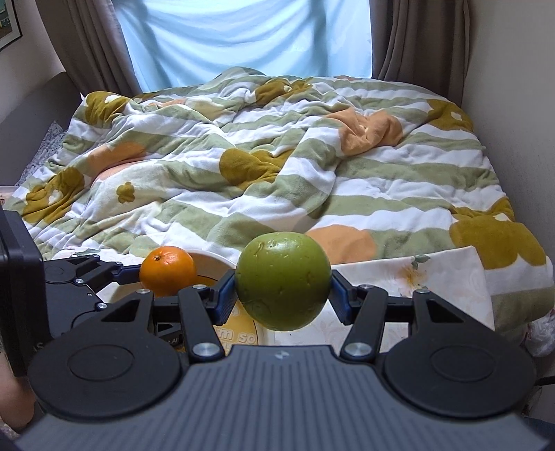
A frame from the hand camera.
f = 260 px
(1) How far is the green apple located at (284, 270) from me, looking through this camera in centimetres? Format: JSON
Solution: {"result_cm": 11}
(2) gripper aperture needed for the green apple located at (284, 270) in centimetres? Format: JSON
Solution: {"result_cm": 4}
